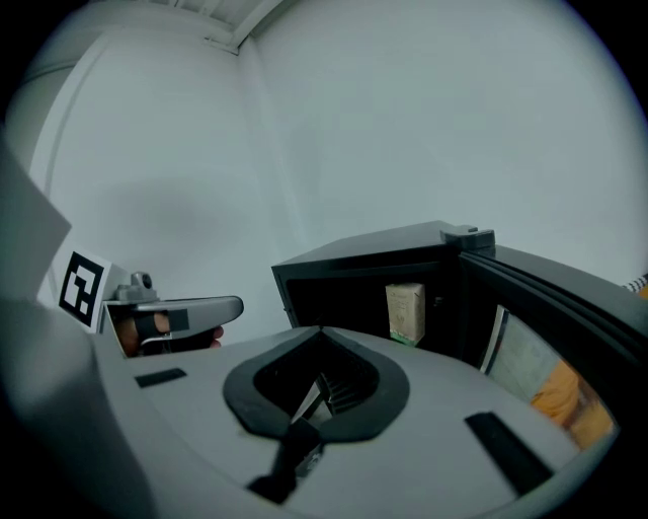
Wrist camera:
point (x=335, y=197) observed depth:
575mm
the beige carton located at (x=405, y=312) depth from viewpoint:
223mm
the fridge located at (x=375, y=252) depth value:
213mm
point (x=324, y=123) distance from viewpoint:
502mm
